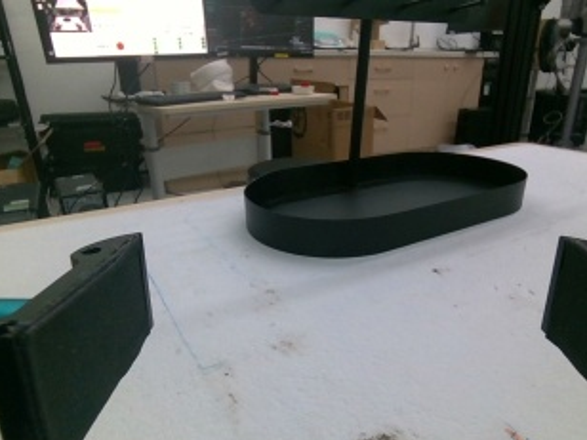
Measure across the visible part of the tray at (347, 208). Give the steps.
Real size: about 25.5 cm
Opposite edges: (246, 222), (524, 185)
Size in the image = sqrt((524 - 246)^2 + (222 - 185)^2) = 280 px
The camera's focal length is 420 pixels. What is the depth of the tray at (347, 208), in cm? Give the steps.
Depth = focal length * real size / size in the image = 420 * 25.5 / 280 = 38.2 cm
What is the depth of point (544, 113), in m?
3.42
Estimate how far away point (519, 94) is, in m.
1.77
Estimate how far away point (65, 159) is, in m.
2.48
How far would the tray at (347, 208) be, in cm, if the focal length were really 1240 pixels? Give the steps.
Depth = focal length * real size / size in the image = 1240 * 25.5 / 280 = 112.9 cm
